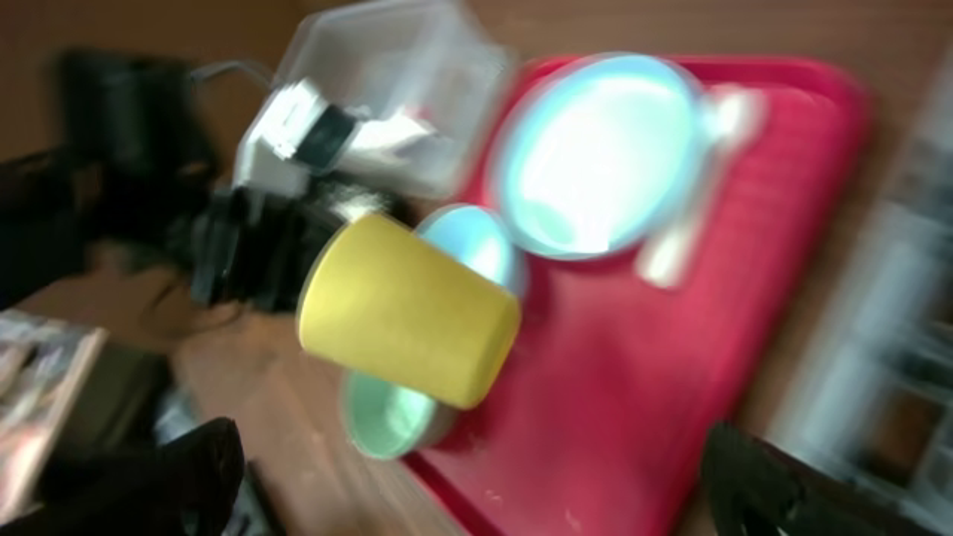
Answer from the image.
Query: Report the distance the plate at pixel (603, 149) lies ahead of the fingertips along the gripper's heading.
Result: 344 millimeters forward.
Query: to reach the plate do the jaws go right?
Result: yes
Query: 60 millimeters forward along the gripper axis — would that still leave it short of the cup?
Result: yes
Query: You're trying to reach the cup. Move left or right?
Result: Left, judging by the image.
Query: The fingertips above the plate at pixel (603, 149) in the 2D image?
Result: No.
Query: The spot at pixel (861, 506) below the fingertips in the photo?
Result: Yes.
